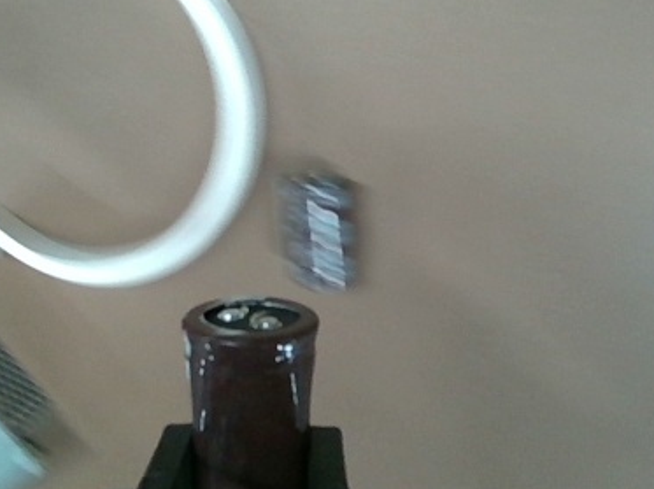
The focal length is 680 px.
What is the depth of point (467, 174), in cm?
30.5
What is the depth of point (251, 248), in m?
0.334
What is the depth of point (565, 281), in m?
0.312
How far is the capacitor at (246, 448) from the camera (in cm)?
15.5
